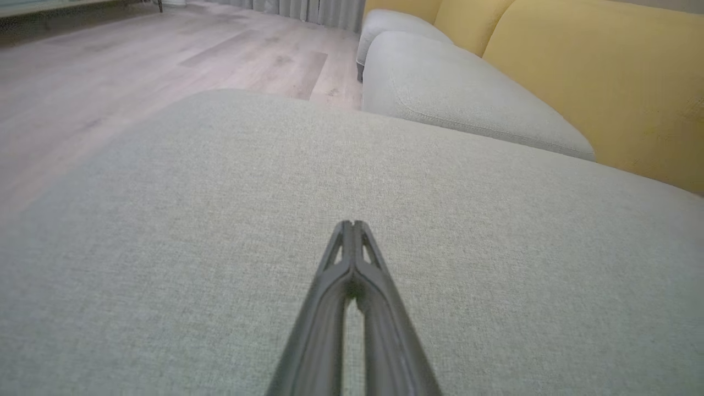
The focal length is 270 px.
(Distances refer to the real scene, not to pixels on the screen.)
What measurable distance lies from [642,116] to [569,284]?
2.313 feet

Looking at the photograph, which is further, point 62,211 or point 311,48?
point 311,48

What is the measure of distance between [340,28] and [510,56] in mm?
2581

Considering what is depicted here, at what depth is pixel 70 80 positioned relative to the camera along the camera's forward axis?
3.500ft

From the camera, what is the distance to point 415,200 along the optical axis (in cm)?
26.2

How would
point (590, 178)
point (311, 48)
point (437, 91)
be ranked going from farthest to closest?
point (311, 48), point (437, 91), point (590, 178)

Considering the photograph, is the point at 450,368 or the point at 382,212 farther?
the point at 382,212

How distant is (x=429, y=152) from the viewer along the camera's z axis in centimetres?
34.3

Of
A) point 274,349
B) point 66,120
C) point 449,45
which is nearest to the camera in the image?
point 274,349

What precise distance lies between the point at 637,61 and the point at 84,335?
3.607ft

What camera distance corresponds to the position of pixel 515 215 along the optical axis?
27.3 centimetres

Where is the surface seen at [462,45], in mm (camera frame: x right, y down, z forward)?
(696, -1033, 1658)

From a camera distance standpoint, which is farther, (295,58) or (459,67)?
(295,58)

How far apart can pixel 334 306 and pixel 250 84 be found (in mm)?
1549

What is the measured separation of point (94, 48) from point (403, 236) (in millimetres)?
2044

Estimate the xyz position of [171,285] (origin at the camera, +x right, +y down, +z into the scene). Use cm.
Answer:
(-11.4, 4.9, 16.7)

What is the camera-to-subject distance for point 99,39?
1463mm

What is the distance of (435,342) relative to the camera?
172 mm

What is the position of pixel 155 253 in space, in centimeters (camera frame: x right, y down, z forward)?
(-13.4, 3.1, 18.0)

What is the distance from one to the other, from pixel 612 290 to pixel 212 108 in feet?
1.580

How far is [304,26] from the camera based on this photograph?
9.367 ft

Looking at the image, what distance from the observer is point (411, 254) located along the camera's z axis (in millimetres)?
215

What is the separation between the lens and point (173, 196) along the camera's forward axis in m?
0.220
